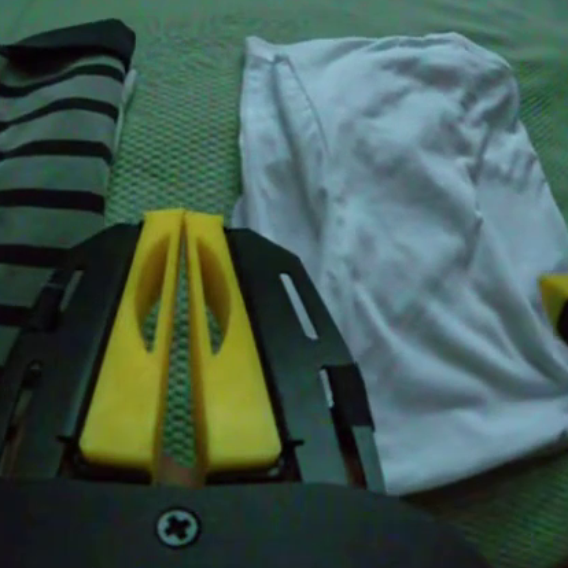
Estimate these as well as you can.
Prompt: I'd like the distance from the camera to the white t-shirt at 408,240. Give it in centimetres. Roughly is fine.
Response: 26cm

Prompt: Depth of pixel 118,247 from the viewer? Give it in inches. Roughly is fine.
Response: 4in

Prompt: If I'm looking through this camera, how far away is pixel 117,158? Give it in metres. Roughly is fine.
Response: 0.23m

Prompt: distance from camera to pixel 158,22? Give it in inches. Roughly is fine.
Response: 11in

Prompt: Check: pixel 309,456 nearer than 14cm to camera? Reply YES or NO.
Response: YES

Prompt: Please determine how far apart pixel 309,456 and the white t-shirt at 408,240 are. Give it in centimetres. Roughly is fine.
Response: 21cm

